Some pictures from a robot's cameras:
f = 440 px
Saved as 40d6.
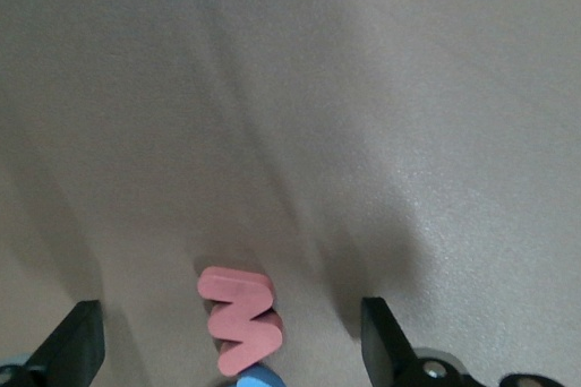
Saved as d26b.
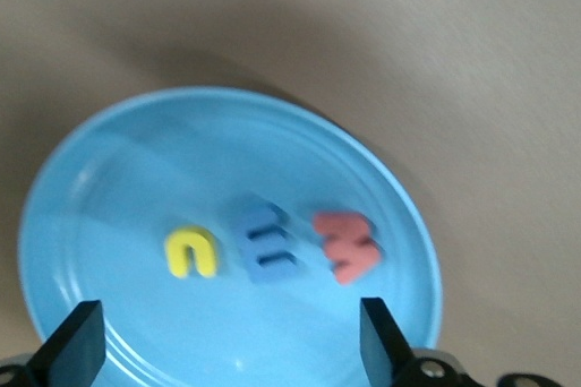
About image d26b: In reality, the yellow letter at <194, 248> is 2.5 cm wide.
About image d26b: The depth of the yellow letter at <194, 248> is 21.0 cm.
